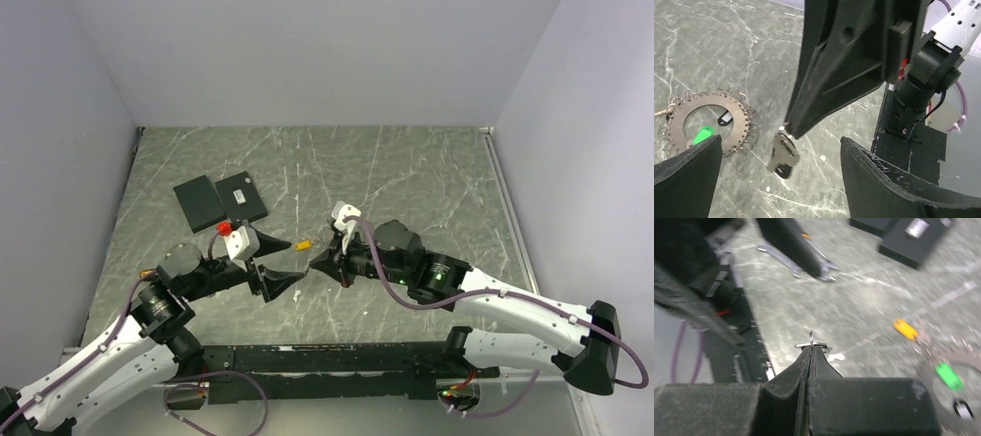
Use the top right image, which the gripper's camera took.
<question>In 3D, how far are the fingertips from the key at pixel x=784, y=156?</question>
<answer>roughly 48 millimetres</answer>
